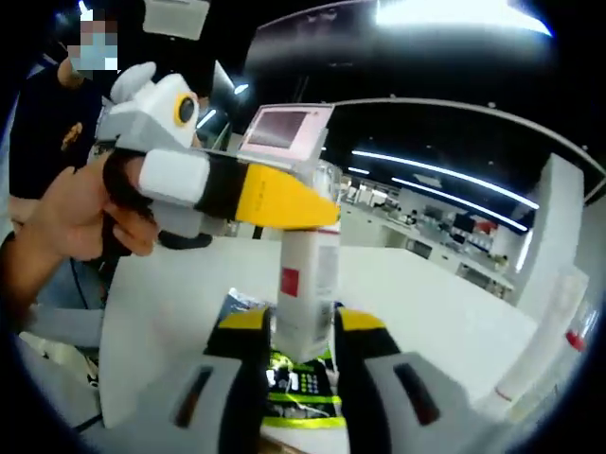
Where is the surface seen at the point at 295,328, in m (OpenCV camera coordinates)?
(-0.004, 0.058, 0.101)

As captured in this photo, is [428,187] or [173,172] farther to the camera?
[428,187]

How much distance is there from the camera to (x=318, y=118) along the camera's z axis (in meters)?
0.57

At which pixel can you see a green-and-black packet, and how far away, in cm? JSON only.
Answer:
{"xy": [297, 383], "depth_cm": 12.6}

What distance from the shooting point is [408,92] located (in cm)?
207.9

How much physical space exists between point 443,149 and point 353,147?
2489mm

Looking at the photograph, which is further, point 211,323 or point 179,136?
point 211,323

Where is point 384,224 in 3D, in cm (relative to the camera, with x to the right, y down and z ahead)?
(119.2, -1.5, 271.1)

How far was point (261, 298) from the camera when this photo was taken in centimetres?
24.0

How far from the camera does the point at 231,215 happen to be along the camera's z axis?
0.274 ft

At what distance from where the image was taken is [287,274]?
10.7 centimetres

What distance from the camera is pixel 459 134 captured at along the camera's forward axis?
230.6cm

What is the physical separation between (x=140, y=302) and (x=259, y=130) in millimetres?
701

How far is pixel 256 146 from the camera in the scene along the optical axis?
0.68 m

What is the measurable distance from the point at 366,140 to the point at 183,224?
5518 millimetres

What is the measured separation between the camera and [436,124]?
8.204 feet

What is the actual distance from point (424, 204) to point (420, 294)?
5.47 meters
